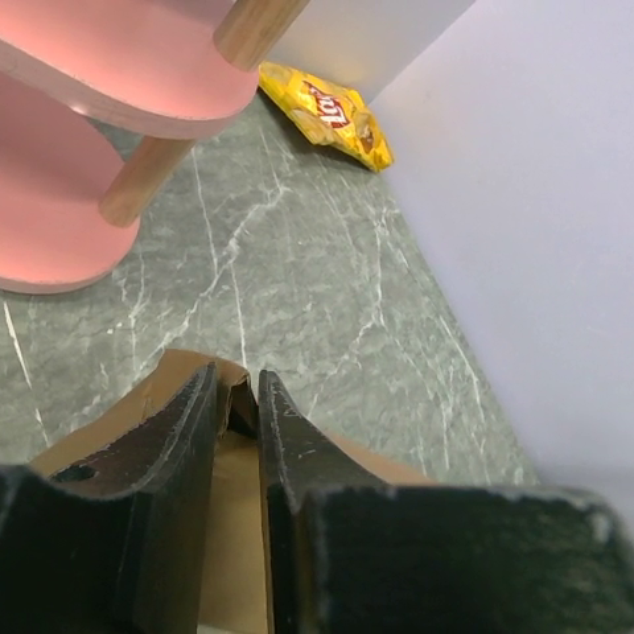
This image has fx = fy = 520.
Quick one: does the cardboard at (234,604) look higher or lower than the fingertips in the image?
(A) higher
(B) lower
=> B
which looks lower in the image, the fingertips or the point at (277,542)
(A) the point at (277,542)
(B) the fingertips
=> A
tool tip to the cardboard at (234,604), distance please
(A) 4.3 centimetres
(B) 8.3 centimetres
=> B
